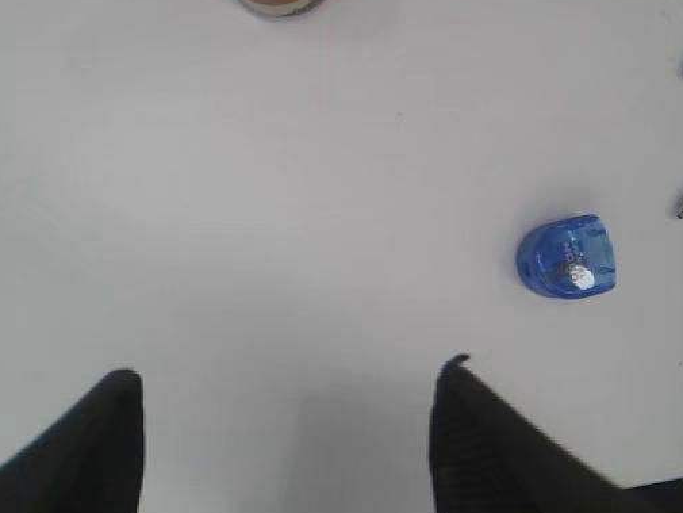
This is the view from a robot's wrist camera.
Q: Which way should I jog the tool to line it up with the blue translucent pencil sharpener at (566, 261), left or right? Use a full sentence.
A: With respect to the fingers, the blue translucent pencil sharpener at (566, 261) is located on the right.
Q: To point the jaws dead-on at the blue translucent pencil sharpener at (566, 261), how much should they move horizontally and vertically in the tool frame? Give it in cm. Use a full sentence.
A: To center the blue translucent pencil sharpener at (566, 261) on the tool axis, the gripper moves 12.6 cm to the right and 4.4 cm down.
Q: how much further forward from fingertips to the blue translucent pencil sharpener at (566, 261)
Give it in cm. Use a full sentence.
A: Ignoring sideways offset, the blue translucent pencil sharpener at (566, 261) is ahead of the fingertips along the gripper's axis by 17.6 cm.
